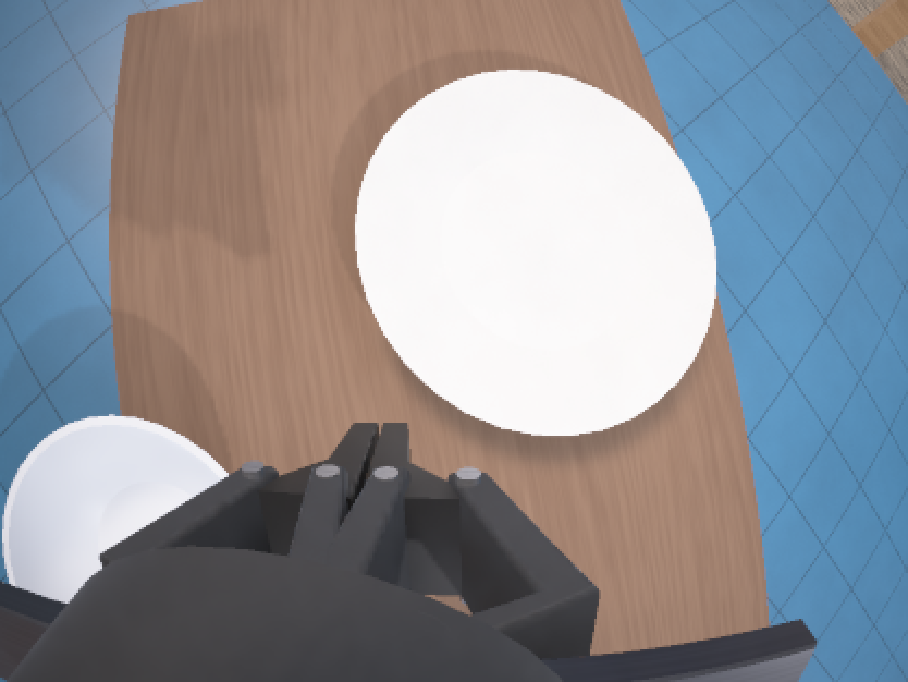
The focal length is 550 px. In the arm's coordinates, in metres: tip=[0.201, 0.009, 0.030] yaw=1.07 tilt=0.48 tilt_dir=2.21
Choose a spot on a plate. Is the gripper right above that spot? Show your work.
Plate: pixel (536, 253)
Spot straight below the gripper: (371, 448)
Error right in the picture ≈ 0.068 m
Error up in the picture ≈ 0.080 m
Picture right, in the arm's axes = (cos(yaw), sin(yaw)) = (cos(1.07), sin(1.07)) = (0.480, 0.877)
Picture up, in the arm's axes = (-sin(yaw), cos(yaw)) = (-0.877, 0.480)
Move = error right × picture right + error up × picture up = 0.068 × (0.480, 0.877) + 0.080 × (-0.877, 0.480) = (-0.038, 0.098) m
New position = tip + move = (0.201, 0.009) + (-0.038, 0.098) = (0.163, 0.107) m
Distance to move = √((-0.038)² + 0.098²) = 0.105 m
Lined up (within 0.02 m)? 0.105 ≥ 0.02, so no
